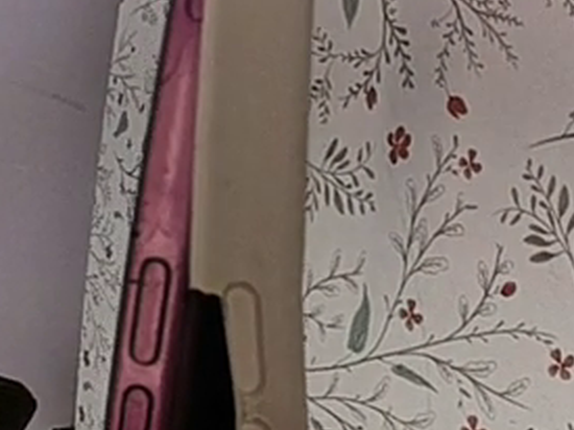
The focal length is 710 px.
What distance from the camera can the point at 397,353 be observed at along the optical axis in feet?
1.082

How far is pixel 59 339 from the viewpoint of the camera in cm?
74.2

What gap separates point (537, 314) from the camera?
266mm

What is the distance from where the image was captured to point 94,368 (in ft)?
2.138

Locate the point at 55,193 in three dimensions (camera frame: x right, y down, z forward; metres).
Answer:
(-0.237, -0.019, 0.704)

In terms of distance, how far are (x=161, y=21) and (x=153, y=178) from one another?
1.667 ft

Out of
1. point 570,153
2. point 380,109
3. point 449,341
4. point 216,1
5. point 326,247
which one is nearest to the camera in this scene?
point 216,1

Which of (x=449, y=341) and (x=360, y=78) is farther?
(x=360, y=78)

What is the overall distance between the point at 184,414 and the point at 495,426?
0.776ft

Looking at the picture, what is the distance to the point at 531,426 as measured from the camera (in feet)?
0.873

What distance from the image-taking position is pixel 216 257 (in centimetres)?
7.2

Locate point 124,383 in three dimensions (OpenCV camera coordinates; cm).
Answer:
(-1.7, 1.9, 7.5)

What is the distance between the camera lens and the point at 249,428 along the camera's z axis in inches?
2.92

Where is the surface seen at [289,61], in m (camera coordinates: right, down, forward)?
(0.000, -0.016, 0.072)

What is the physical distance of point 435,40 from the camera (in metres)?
0.312

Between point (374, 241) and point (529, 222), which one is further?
point (374, 241)

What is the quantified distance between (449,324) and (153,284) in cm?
24.9

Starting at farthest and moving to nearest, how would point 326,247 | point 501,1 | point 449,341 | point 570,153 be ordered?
1. point 326,247
2. point 449,341
3. point 501,1
4. point 570,153

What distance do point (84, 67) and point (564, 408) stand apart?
0.581m

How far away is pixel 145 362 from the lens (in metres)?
0.074

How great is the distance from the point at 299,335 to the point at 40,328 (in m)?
0.714

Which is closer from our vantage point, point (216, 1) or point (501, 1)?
point (216, 1)
